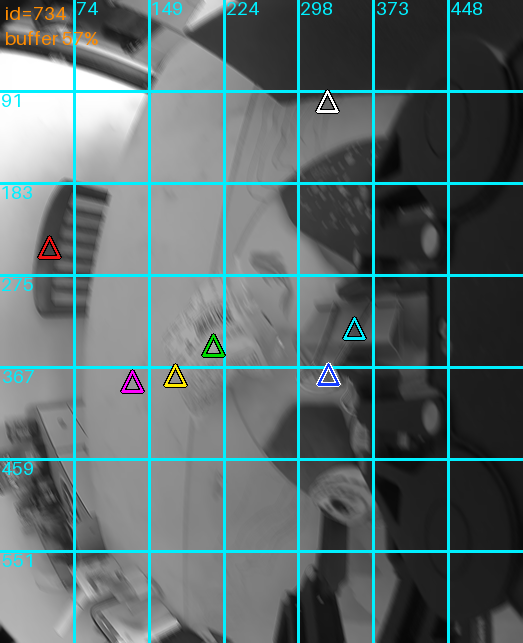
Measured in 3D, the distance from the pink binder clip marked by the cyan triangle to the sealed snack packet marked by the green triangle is 8.4 centimetres.
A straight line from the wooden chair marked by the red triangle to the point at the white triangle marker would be 92.7 centimetres long.
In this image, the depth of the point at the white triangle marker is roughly 16.8 centimetres.
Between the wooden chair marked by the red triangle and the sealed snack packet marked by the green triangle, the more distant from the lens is the wooden chair.
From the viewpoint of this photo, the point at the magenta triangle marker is 31.2 centimetres away.
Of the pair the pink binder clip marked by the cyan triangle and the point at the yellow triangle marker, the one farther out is the point at the yellow triangle marker.
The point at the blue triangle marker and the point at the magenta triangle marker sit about 24.2 centimetres from each other.
